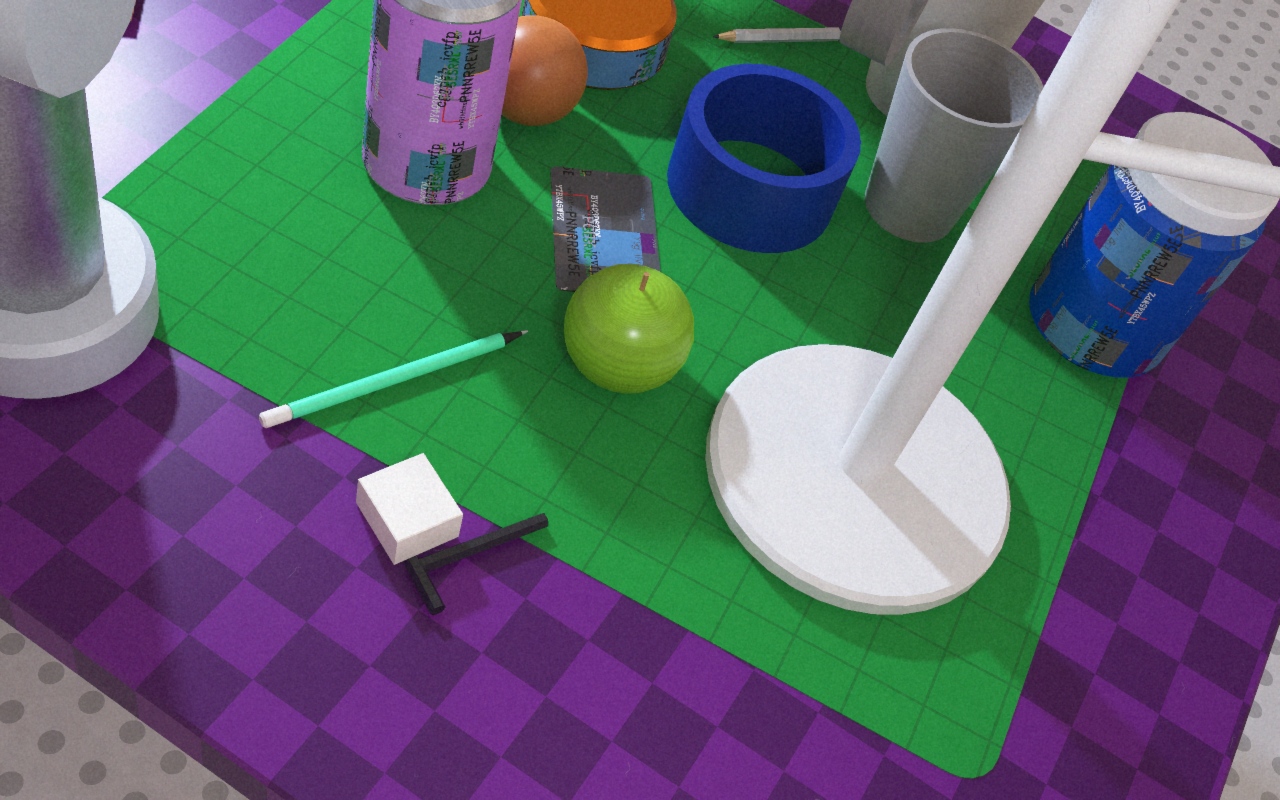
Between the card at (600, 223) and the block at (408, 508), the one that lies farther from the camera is the card.
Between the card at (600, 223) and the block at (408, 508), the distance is 21 cm.
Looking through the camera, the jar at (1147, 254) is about 68 cm away.
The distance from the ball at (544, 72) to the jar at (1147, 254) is 31 cm.
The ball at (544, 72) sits 73 cm from the camera.
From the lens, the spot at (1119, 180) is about 68 cm away.
